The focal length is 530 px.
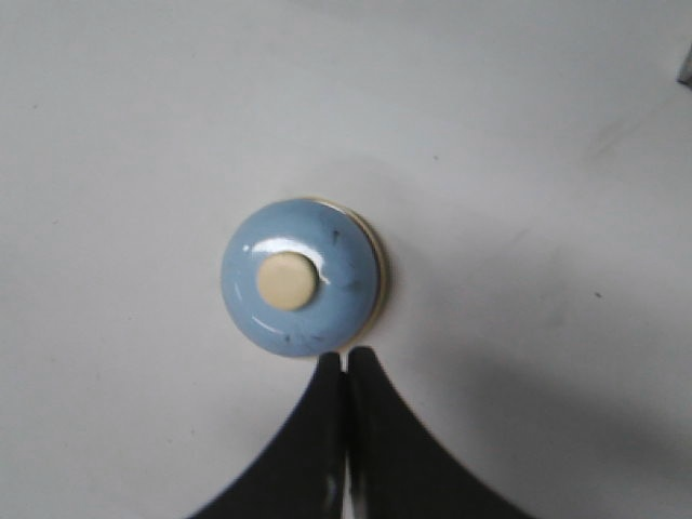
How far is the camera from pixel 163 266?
8.98 inches

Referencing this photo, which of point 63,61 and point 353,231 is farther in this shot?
point 63,61

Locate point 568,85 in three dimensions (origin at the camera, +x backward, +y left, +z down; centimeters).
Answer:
(-21.4, -9.0, -6.4)

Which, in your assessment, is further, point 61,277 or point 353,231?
point 61,277

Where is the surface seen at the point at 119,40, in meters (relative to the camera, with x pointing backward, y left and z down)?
(-0.236, 0.098, -0.091)

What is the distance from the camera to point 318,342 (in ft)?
0.62

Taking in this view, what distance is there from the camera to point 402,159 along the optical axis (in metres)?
0.22

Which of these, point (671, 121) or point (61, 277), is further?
point (61, 277)

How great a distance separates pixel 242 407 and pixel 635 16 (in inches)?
8.76

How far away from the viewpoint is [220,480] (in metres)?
0.22

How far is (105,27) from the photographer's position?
0.24 metres

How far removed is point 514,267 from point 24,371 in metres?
0.21

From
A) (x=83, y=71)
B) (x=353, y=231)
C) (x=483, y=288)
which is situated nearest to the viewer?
(x=353, y=231)

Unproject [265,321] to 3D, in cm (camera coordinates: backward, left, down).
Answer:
(-18.8, 2.7, 2.6)

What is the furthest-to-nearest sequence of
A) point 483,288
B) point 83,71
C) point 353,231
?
point 83,71 → point 483,288 → point 353,231

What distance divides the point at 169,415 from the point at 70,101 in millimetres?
143

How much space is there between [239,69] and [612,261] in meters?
0.17

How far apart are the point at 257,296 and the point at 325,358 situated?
0.08 metres

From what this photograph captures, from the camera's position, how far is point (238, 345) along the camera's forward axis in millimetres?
223

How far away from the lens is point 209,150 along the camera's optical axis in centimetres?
22.9

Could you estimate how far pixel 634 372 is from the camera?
0.20m

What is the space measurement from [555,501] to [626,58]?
6.86 inches

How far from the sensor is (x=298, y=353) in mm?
192
